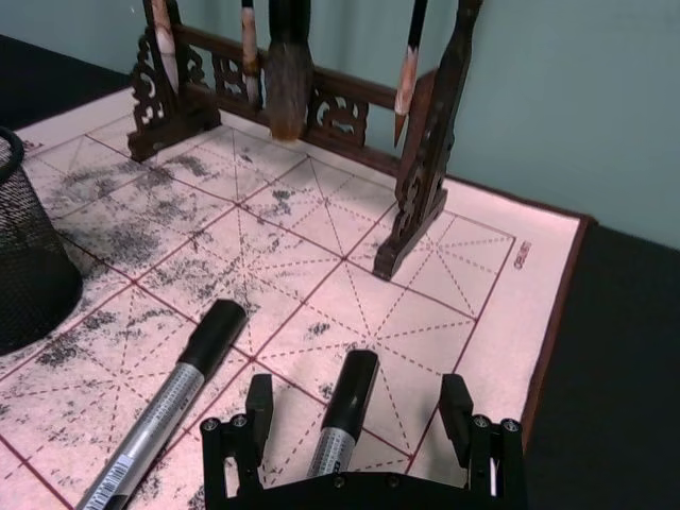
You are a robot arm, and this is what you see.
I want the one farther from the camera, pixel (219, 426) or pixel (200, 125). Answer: Pixel (200, 125) is farther.
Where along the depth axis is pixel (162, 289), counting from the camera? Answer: Approximately 26.7 centimeters.
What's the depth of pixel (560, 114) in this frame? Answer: 32.7 centimeters.
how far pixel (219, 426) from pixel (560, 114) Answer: Close to 33.2 centimeters.
